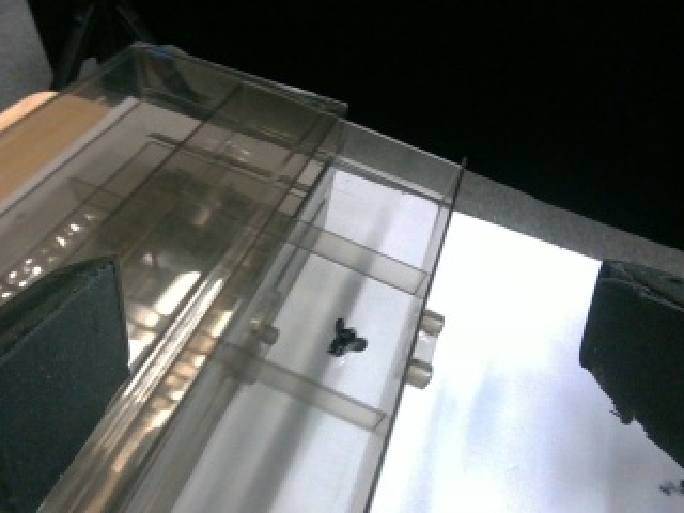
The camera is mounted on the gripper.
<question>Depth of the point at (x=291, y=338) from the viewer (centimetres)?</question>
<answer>Approx. 27.5cm</answer>
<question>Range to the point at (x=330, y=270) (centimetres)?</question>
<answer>Approx. 31.4cm</answer>
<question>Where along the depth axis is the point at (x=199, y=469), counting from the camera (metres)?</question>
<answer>Approx. 0.220m</answer>
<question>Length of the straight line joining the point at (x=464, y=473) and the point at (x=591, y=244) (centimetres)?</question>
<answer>Approx. 120.0cm</answer>
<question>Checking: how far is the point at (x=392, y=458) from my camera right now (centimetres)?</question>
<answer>Approx. 24.2cm</answer>
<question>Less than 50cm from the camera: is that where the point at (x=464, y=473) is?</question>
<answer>Yes</answer>
